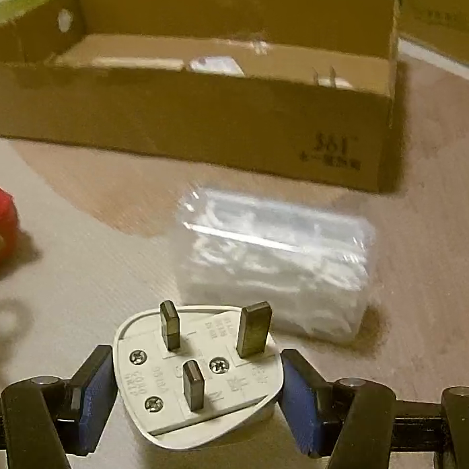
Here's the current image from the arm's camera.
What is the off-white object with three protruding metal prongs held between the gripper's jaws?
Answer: A three-pin electrical plug
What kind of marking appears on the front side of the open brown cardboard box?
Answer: Dark printed numbers and characters
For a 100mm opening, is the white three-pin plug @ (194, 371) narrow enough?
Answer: Yes
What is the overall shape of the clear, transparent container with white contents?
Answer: Rectangular box shape
